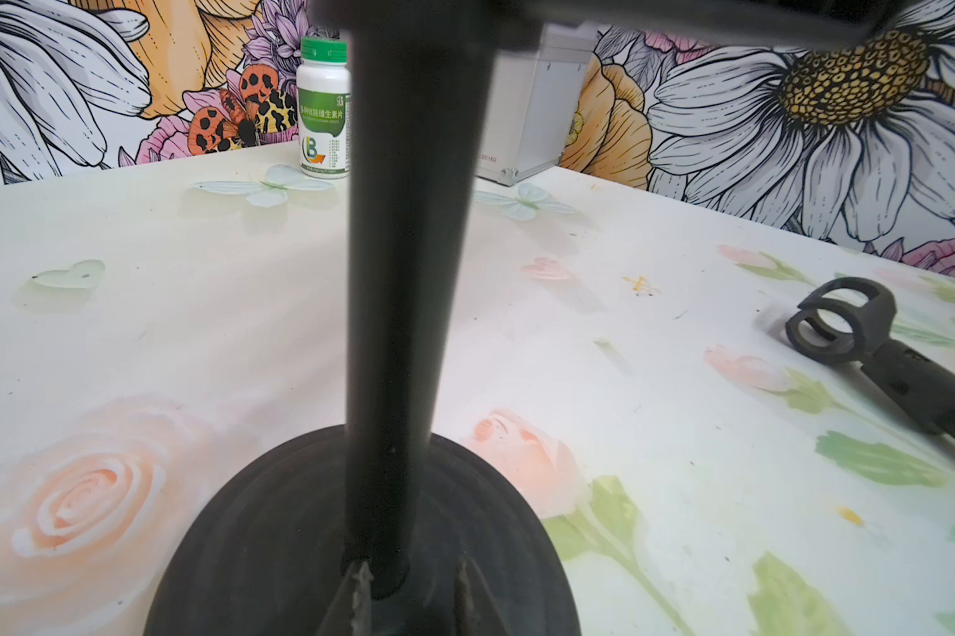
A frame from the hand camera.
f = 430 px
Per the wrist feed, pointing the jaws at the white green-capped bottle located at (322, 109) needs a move up.
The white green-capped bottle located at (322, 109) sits 15.3 in from the camera.
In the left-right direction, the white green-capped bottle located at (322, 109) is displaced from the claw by 3.4 in to the left.
